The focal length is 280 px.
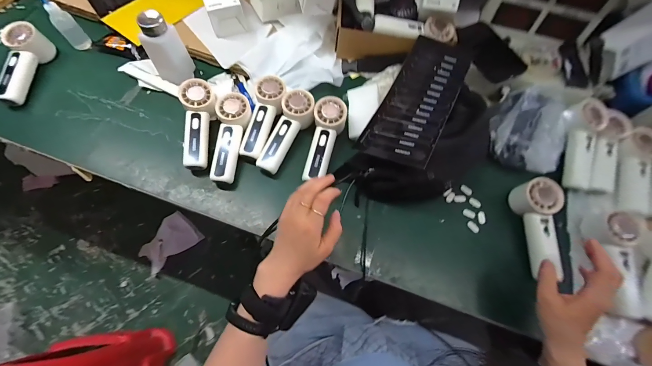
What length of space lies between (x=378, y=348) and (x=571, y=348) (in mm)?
251

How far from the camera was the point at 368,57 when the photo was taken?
57.4 cm

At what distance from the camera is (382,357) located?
430 millimetres

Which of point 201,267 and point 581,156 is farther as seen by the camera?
point 201,267

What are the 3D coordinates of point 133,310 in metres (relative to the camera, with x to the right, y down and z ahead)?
(-0.695, 0.460, 1.008)

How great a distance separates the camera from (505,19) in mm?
571

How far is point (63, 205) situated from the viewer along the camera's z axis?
1135 millimetres

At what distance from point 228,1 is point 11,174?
1.408 m

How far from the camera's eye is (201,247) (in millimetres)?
1101

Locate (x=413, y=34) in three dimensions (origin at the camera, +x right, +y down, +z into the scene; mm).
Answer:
(170, -289, 544)

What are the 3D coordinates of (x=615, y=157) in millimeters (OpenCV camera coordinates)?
(525, -47, 505)

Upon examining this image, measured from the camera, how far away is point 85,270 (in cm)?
105.3

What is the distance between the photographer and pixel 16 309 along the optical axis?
3.078ft

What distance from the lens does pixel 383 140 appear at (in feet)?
1.404

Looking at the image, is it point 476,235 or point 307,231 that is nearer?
point 307,231

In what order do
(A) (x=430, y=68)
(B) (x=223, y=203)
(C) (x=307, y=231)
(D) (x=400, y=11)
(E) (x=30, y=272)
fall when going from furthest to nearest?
(E) (x=30, y=272)
(D) (x=400, y=11)
(A) (x=430, y=68)
(B) (x=223, y=203)
(C) (x=307, y=231)

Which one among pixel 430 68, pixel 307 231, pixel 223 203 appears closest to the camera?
pixel 307 231

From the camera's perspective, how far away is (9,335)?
0.895 metres

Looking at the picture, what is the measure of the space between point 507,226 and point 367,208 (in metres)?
0.238

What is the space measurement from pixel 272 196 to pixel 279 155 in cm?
7.2

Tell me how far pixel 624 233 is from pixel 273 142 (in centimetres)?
58.3

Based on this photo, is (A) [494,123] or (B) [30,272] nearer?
(A) [494,123]

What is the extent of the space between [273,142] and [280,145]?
13mm
